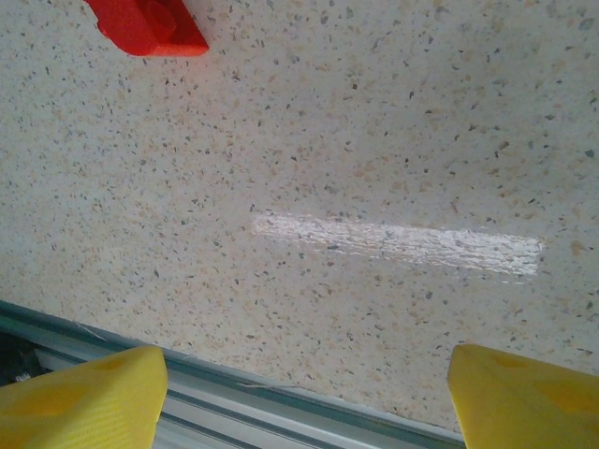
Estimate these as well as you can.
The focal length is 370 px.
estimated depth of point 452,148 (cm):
13.7
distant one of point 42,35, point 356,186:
point 42,35
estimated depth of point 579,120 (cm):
11.9
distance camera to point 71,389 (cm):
7.0
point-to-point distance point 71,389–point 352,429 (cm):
19.3
